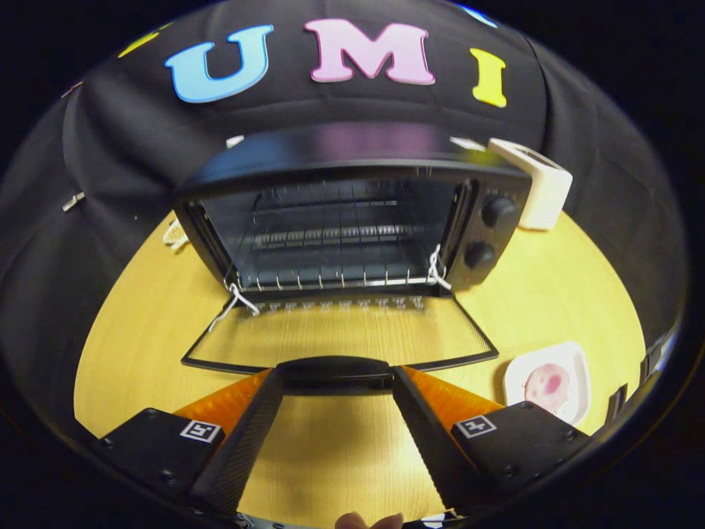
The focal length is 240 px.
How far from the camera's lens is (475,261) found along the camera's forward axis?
0.234 metres

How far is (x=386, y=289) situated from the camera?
0.279 meters

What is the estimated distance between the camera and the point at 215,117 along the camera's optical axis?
0.447m

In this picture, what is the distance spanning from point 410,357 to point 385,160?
23.0 cm

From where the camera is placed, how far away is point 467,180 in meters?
0.168

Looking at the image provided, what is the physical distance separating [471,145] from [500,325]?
0.867 feet

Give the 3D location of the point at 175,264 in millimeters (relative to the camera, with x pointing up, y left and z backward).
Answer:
(1, 360, -385)

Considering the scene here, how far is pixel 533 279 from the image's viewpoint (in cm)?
31.5

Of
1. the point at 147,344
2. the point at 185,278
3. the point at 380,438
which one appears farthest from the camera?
the point at 185,278

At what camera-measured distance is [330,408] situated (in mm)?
206

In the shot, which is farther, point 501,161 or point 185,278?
point 185,278

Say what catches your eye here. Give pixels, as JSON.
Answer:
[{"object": "toaster oven", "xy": [347, 220]}]

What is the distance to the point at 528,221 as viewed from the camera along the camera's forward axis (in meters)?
0.384

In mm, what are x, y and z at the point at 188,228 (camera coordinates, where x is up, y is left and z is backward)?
(40, 157, -185)

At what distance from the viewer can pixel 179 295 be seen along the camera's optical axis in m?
0.323

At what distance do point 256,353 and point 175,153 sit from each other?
2.316ft

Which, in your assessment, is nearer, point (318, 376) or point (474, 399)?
point (474, 399)

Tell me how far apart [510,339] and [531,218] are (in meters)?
0.303
